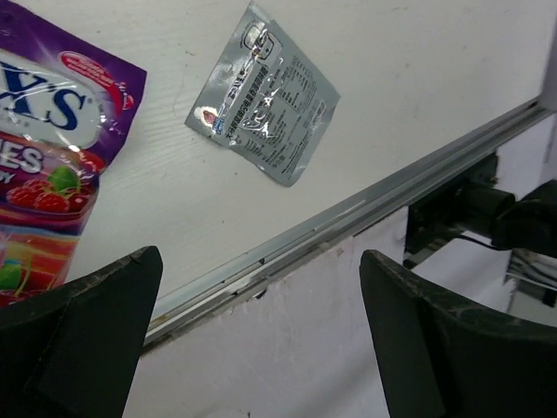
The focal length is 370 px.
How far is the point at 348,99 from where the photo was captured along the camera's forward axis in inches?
12.35

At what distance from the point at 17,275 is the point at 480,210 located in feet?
1.51

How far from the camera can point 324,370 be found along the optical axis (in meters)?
0.44

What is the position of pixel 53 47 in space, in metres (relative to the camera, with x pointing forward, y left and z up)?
(0.167, 0.104, 0.075)

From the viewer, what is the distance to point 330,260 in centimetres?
36.6

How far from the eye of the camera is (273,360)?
0.37 m

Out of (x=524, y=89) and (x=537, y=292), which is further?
(x=537, y=292)

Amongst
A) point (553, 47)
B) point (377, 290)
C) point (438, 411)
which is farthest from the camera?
point (553, 47)

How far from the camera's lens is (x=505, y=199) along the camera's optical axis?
0.43 metres

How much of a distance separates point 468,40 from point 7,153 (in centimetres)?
43.2

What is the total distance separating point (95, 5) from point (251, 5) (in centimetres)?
9.4

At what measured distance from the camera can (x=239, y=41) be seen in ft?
0.78

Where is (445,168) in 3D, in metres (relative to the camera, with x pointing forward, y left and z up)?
(0.464, -0.210, 0.052)

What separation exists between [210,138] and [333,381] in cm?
36.4

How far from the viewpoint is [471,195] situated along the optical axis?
459 millimetres

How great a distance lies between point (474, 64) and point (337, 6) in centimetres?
23.0

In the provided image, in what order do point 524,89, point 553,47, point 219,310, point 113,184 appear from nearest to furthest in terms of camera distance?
point 113,184 < point 219,310 < point 524,89 < point 553,47

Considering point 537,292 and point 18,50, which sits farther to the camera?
point 537,292

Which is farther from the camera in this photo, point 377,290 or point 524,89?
point 524,89

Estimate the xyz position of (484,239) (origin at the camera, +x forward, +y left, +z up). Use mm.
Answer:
(555, -313, -47)

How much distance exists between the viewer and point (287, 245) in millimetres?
328

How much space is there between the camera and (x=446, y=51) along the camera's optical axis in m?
0.38

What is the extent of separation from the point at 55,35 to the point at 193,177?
10.9cm
